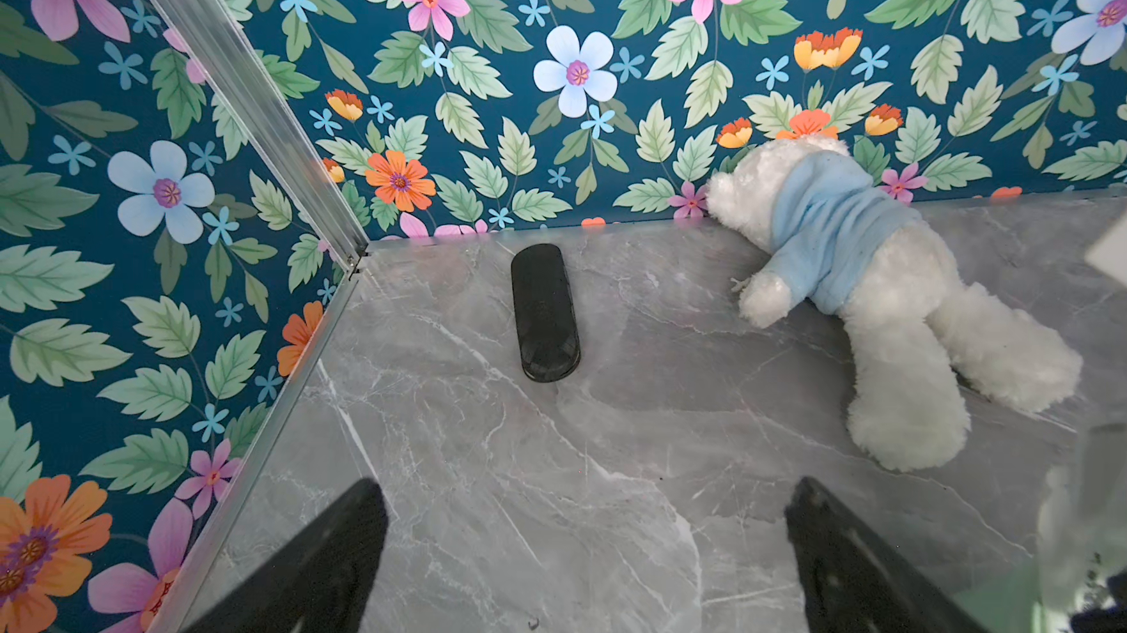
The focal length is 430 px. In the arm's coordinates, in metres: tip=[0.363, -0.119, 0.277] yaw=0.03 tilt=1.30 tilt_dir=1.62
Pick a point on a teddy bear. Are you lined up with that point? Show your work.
Teddy bear: pixel (863, 282)
Going straight down, the gripper lands: below the picture
Error right in the picture ~ 0.206 m
Error up in the picture ~ 0.207 m
Picture right, in the arm's axes = (cos(yaw), sin(yaw)) = (cos(0.03), sin(0.03)) = (1.000, 0.030)
Picture up, in the arm's axes = (-sin(yaw), cos(yaw)) = (-0.030, 1.000)
Move = error right * picture right + error up * picture up = 0.206 * (1.000, 0.030) + 0.207 * (-0.030, 1.000) = (0.200, 0.213) m
Goal = tip + move = (0.363, -0.119) + (0.200, 0.213) = (0.563, 0.094) m
Length of the move = sqrt(0.200**2 + 0.213**2) = 0.292 m
Lined up (within 0.02 m)? 0.292 >= 0.02, so no
